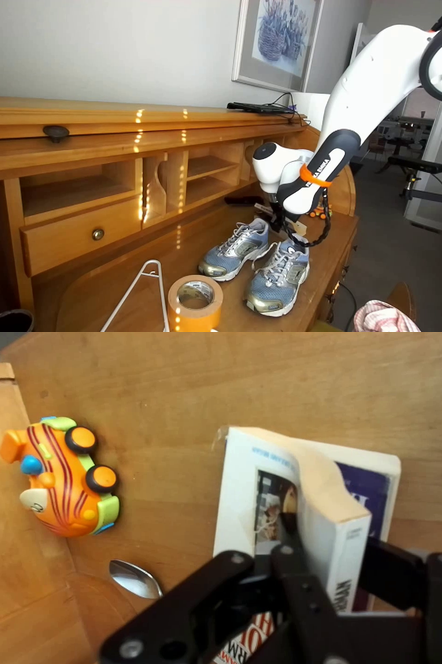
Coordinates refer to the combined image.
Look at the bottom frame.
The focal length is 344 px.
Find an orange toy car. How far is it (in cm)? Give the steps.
Location: (64, 479)
Edges: (39, 422), (89, 533)
Size in pixels = √((89 − 39)² + (533 − 422)²) = 122 px
Actual size ≈ 11.6 cm
Distance from the camera = focal length × actual size ÷ size in pixels = 344 × 11.6 ÷ 122 = 32.7 cm
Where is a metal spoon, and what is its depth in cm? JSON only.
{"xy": [135, 579], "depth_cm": 35.6}
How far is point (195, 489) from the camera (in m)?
0.283
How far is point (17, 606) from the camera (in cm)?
41.4
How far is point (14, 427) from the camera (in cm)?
40.8
